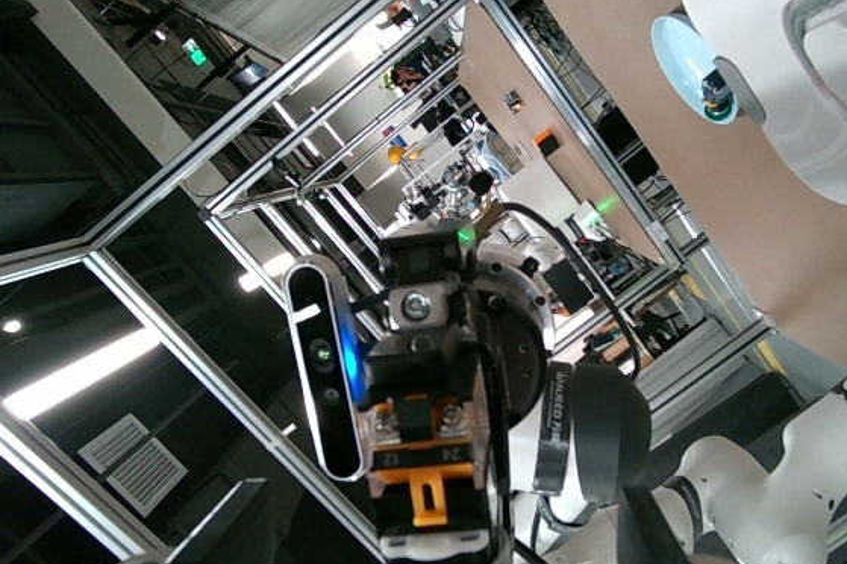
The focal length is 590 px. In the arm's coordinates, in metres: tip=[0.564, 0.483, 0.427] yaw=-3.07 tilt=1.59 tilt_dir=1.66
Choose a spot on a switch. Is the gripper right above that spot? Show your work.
Switch: pixel (432, 449)
Spot straight below the gripper: right of the picture
Error right in the picture: about -0.009 m
Error up in the picture: about -0.015 m
Picture right, in the arm's axes = (cos(yaw), sin(yaw)) = (cos(-3.07), sin(-3.07)) = (-0.997, -0.072)
Picture up, in the arm's axes = (-sin(yaw), cos(yaw)) = (0.072, -0.997)
Move = error right * picture right + error up * picture up = -0.009 * (-0.997, -0.072) + (-0.015) * (0.072, -0.997) = (0.008, 0.016) m
Goal = tip + move = (0.564, 0.483) + (0.008, 0.016) = (0.572, 0.499) m
Length of the move = sqrt(0.008^2 + 0.016^2) = 0.018 m
Lined up (within 0.02 m)? 0.018 < 0.02, so yes
